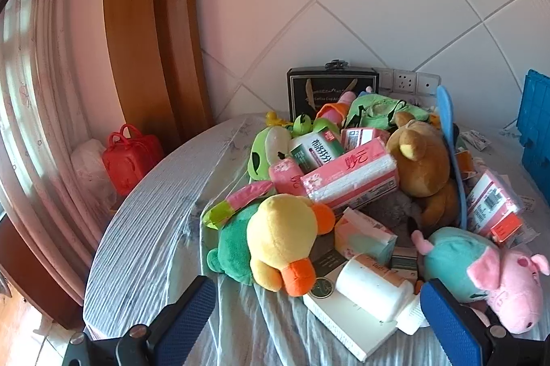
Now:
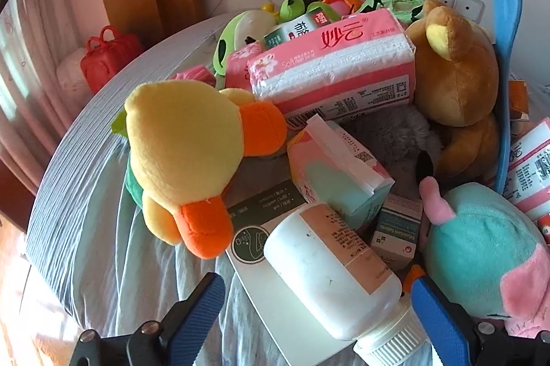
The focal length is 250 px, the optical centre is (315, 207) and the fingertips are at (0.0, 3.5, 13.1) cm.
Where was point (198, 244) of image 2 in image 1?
[300, 284]
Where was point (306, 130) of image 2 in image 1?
[344, 217]
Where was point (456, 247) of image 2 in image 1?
[438, 261]
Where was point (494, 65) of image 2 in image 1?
[443, 152]
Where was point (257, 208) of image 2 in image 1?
[319, 267]
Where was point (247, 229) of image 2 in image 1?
[317, 280]
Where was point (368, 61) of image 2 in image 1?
[373, 174]
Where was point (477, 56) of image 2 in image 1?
[430, 152]
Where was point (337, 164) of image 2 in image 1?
[365, 232]
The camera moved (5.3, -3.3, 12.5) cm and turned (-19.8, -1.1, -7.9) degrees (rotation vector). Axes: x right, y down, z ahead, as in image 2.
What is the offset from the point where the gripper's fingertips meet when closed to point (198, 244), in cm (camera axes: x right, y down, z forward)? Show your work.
Match in image 1: (300, 284)
Lens distortion: too large to triangulate
Depth by eye ≈ 13.6 cm
Right of the camera ≈ -7.0 cm
Down from the camera ≈ 2.2 cm
Offset = (right, down, depth) - fingertips = (-7.0, 2.2, 13.6) - (0.0, 3.5, 13.1) = (-7.0, -1.3, 0.5) cm
Between the fingers? no
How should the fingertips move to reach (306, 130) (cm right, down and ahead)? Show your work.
Match in image 1: (344, 217)
Lens distortion: small
Corrected for the turn = (344, 217) rotated by (19.8, 1.1, 7.9) degrees = (355, 133)
Shift in x = 355 - 306 = 49 px
Pixels from centre = 355 - 315 = 40 px
Depth = (focal length * move right - pixels from centre * move ahead) / shift = (250 * 5.3 - 40 * 12.5) / 49 = (1325 - 500) / 49 = 825 / 49 = 16.8 cm
Right of the camera ≈ -0.6 cm
Down from the camera ≈ -5.3 cm
Offset = (right, down, depth) - fingertips = (-0.6, -5.3, 16.8) - (0.0, 3.5, 13.1) = (-0.6, -8.8, 3.7) cm
Between the fingers? no
